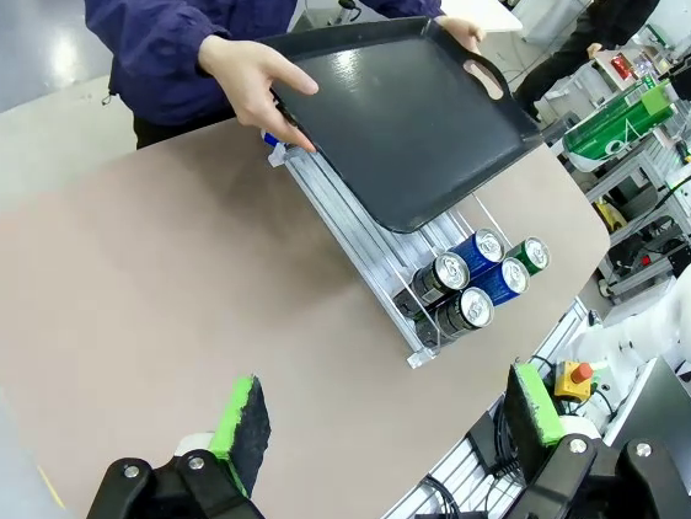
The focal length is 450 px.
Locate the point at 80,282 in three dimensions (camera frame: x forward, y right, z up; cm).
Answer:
(47.6, -32.3, -2.8)

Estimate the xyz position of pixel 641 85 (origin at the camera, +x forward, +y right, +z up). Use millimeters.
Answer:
(344, 288, 170)

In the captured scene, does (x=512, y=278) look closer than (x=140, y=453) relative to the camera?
No

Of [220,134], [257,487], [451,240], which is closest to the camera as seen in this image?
[257,487]

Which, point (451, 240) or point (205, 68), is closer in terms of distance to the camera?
point (205, 68)

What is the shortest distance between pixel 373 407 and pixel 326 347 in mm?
101

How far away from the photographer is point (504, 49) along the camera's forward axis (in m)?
3.114

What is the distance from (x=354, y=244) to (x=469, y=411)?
0.987ft

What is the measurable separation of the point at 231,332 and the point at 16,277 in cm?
28.7

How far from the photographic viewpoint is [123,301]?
1.611ft

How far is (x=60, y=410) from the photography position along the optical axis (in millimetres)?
409

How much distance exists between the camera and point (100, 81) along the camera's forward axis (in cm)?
161.1

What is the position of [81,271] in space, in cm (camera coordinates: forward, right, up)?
(48.2, -32.4, -1.5)

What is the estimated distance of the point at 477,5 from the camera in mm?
1305

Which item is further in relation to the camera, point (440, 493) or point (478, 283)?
point (440, 493)

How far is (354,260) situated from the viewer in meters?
0.639

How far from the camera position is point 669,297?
76.6 cm

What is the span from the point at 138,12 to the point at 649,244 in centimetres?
273.6

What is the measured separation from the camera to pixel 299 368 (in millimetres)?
547

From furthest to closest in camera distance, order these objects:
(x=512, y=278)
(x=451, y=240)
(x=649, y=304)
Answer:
1. (x=649, y=304)
2. (x=451, y=240)
3. (x=512, y=278)

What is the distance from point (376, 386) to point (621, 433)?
692 millimetres

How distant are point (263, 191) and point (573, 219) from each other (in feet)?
2.351

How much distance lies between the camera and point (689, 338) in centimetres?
64.9
